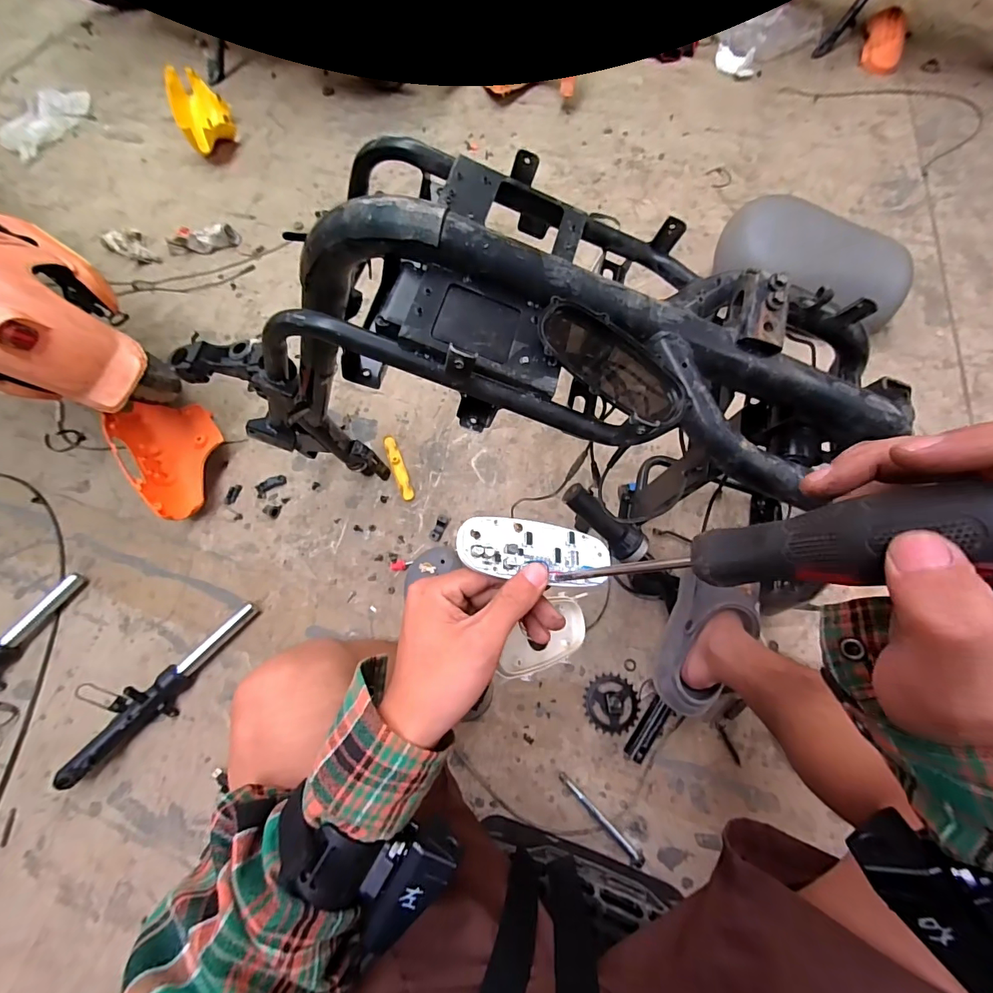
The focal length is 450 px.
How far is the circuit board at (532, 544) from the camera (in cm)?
29.6
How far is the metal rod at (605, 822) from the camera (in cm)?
65.7
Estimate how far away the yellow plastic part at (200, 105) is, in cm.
132.5
